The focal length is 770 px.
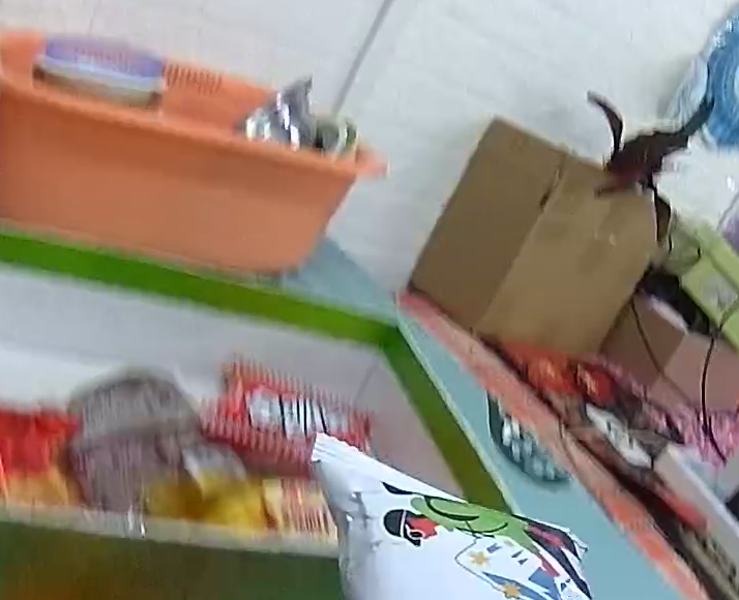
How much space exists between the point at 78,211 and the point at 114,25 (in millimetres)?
267

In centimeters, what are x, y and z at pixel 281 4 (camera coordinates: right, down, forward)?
(-9.6, -30.5, 75.0)

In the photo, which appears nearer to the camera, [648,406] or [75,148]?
[75,148]

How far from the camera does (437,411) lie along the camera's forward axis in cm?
39.9

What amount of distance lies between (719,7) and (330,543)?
1077 mm

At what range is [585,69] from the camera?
0.979 metres

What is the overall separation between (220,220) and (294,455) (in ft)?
0.844

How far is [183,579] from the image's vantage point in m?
0.239

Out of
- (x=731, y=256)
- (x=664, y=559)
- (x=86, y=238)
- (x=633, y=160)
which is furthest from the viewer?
(x=731, y=256)

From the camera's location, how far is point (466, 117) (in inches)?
36.87

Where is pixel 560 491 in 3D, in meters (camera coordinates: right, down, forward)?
(0.130, 0.129, 0.502)

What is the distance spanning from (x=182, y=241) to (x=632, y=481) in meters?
0.513

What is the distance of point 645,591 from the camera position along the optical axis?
1.410 ft

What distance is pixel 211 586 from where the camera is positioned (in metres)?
0.245

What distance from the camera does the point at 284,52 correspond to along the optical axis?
780 millimetres

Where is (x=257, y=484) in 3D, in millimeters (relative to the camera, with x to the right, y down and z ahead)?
(-48, 76, 318)

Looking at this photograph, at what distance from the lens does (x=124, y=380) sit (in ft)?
1.157

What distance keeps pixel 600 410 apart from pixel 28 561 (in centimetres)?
78.8

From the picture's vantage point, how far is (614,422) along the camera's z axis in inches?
34.84

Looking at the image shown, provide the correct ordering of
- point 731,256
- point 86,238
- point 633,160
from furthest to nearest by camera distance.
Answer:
point 731,256 > point 633,160 > point 86,238

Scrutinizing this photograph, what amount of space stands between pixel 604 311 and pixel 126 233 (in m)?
0.698

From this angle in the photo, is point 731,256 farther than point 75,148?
Yes

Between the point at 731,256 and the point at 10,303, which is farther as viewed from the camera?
the point at 731,256
